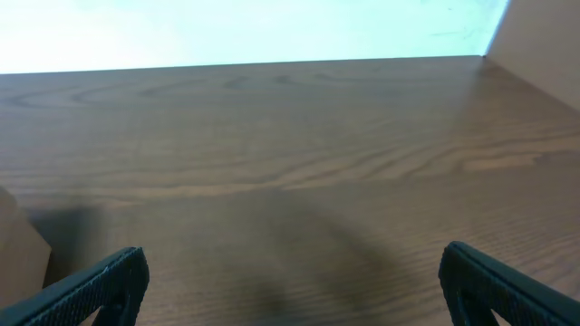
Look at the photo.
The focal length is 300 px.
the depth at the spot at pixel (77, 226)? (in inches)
10.9
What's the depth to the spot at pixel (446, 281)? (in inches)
3.6
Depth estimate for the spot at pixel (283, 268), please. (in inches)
9.8
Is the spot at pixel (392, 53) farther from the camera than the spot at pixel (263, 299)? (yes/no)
yes
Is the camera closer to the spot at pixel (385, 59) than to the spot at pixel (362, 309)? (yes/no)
no
